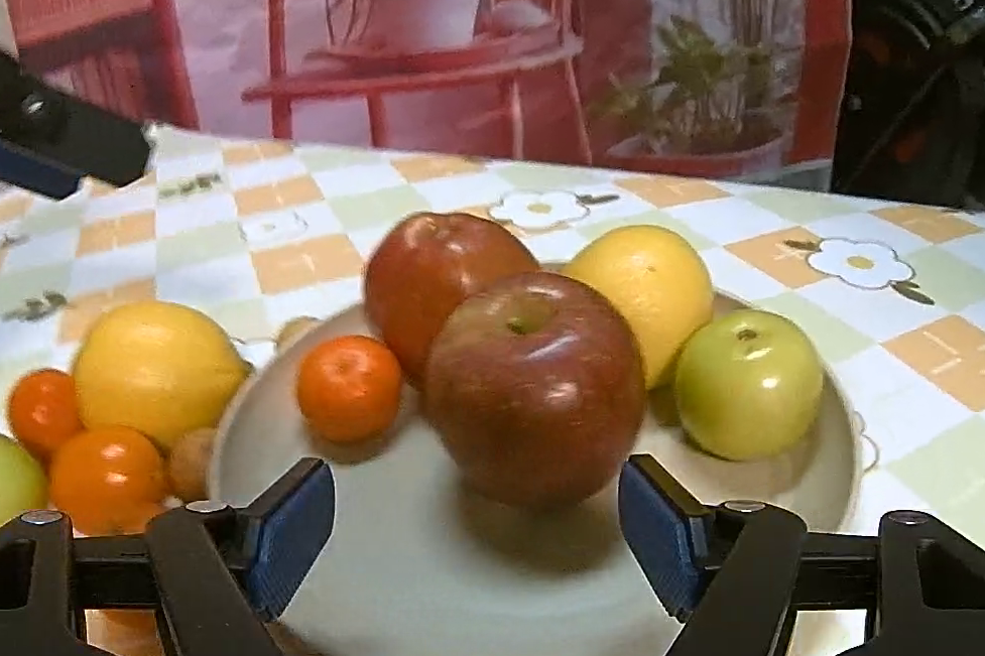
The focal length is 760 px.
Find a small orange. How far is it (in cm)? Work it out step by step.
Position in the image: (351, 379)
Endpoints: (349, 336), (349, 442)
Apparent span = 442 - 336 = 106 px
Physical span ≈ 3.5 cm
Distance from the camera = focal length * physical span / apparent span = 760 * 3.5 / 106 = 25.1 cm
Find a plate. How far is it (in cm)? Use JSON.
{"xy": [429, 578], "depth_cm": 19.8}
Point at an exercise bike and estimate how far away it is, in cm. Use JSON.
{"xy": [922, 133], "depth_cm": 108.8}
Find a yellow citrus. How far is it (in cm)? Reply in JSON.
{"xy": [160, 370], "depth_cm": 23.2}
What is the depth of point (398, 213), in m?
0.43
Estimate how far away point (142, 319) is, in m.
0.24
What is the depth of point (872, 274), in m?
0.33
